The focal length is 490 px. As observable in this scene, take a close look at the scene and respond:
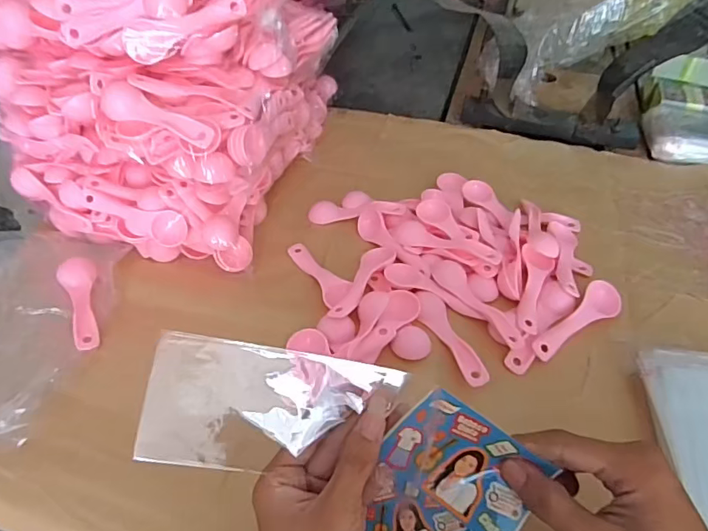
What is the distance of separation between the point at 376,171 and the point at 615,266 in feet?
0.977

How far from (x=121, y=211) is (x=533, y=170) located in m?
0.498

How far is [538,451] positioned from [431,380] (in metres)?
0.163

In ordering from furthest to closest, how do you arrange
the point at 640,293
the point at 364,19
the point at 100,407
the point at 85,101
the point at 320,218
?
the point at 364,19, the point at 320,218, the point at 640,293, the point at 85,101, the point at 100,407

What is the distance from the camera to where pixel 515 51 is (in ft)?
2.227

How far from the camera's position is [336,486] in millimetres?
266

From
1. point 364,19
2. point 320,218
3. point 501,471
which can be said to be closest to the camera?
point 501,471

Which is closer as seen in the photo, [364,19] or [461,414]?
[461,414]

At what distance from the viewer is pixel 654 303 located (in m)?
0.475

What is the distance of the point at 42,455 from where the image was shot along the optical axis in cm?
37.2

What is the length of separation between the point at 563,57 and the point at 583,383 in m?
0.484

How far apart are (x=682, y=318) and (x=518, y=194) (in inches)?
8.83

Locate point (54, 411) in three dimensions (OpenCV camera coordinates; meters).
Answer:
(-0.241, 0.118, 0.390)

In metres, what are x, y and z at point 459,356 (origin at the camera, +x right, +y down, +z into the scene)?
(0.092, 0.080, 0.426)

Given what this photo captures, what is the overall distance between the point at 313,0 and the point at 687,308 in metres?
0.698

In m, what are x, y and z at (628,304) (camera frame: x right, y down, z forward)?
(0.266, 0.038, 0.477)

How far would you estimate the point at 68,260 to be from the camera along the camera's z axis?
49.0cm

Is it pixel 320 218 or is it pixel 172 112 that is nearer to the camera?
pixel 172 112

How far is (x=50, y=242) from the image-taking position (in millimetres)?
491

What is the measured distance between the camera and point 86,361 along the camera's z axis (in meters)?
0.430

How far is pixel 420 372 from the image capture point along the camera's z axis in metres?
0.432

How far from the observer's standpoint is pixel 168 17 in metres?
0.431
